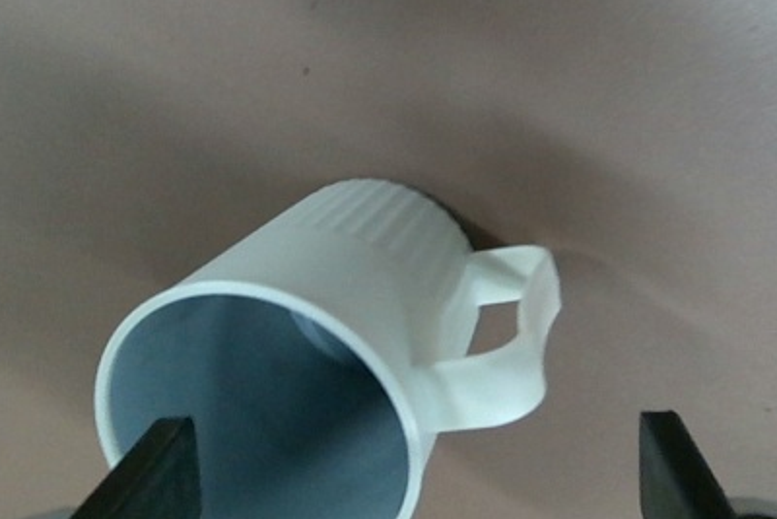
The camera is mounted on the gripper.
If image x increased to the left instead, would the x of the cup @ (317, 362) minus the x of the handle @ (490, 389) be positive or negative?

Positive.

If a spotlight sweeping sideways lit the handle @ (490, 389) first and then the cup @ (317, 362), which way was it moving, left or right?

Left.

